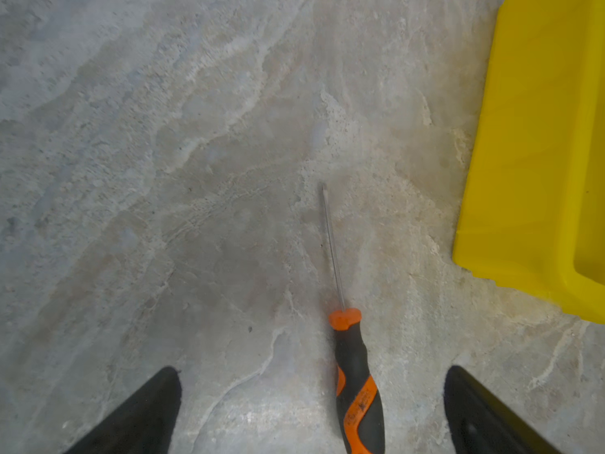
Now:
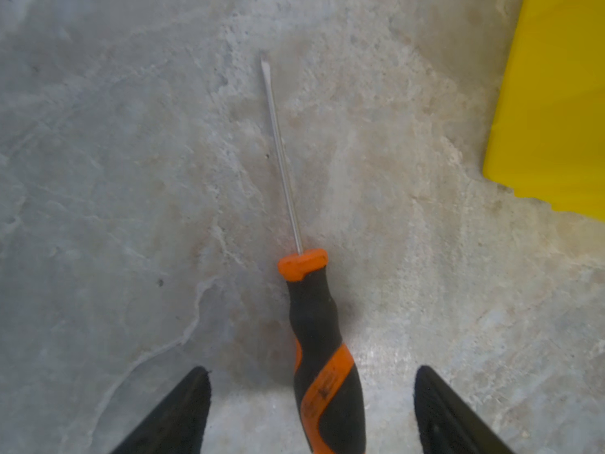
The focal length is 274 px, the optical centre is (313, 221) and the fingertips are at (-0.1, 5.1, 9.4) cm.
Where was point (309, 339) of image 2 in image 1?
[350, 369]
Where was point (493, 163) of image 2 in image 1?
[458, 255]
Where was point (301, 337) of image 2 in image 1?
[344, 368]
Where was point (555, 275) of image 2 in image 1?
[500, 329]
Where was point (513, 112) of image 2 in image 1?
[469, 225]
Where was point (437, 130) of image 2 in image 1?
[423, 231]
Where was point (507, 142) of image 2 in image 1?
[466, 243]
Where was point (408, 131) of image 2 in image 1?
[406, 231]
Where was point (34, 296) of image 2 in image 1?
[169, 337]
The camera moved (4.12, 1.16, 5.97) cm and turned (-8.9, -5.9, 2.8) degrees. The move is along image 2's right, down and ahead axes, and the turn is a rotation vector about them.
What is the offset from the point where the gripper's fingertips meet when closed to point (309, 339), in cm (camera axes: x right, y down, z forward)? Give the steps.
Same point in image 1: (350, 369)
Lens distortion: small
Corrected for the turn = (350, 369) rotated by (8.9, 5.9, -2.8) degrees = (382, 318)
Shift in x = 382 - 309 = 73 px
Pixels from centre = 382 - 313 = 69 px
Depth = (focal length · move right - pixels from centre · move ahead) / shift = (274 · 4.12 - 69 · 5.97) / 73 = (1128.88 - 411.93) / 73 = 716.95 / 73 = 9.8 cm
Right of the camera ≈ -0.2 cm
Down from the camera ≈ 4.0 cm
From the fingertips = (right, down, depth) - fingertips = (-0.2, 4.0, 9.8) - (-0.1, 5.1, 9.4) = (-0.1, -1.1, 0.4) cm
Between the fingers? maybe
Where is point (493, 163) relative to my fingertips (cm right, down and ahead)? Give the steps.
Same point in image 1: (458, 255)
Lens distortion: small, but non-square pixels can throw off triangulation
Estimated depth ≈ 12.3 cm
Right of the camera ≈ 8.1 cm
Down from the camera ≈ -2.4 cm
From the fingertips = (right, down, depth) - fingertips = (8.1, -2.4, 12.3) - (-0.1, 5.1, 9.4) = (8.2, -7.5, 2.9) cm
Between the fingers? no
